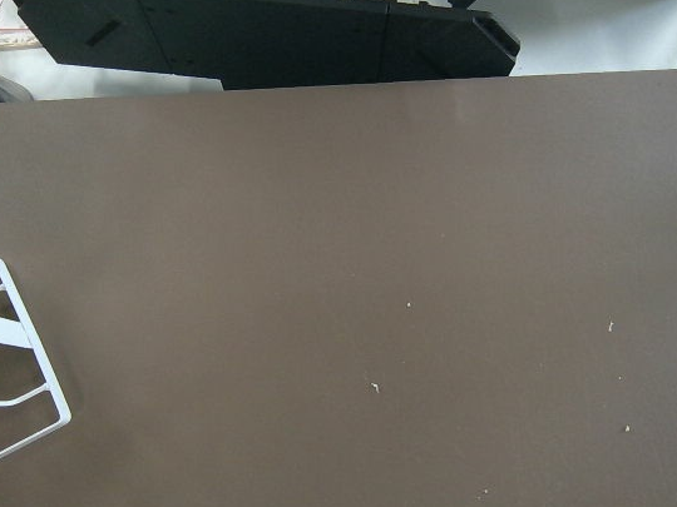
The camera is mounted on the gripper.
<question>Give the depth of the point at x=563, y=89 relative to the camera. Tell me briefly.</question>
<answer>Roughly 46.7 cm.</answer>
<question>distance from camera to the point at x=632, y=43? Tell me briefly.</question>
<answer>The camera is 60.2 cm from the point at x=632, y=43.</answer>
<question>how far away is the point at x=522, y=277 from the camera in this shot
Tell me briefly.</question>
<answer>Depth: 42.9 cm.</answer>
